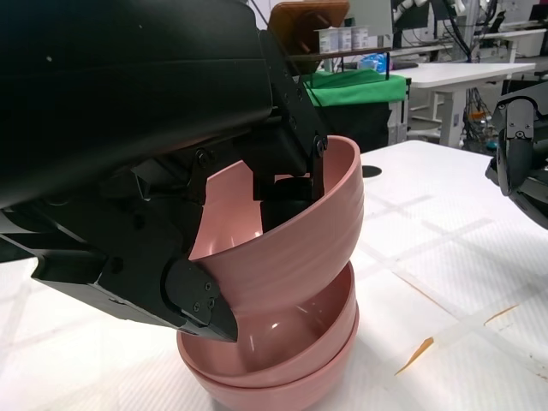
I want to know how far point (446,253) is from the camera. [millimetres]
Its depth is about 364 mm.
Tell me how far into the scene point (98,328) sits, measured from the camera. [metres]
About 0.319 m.
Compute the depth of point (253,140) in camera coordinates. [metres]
Maybe 0.119 m.
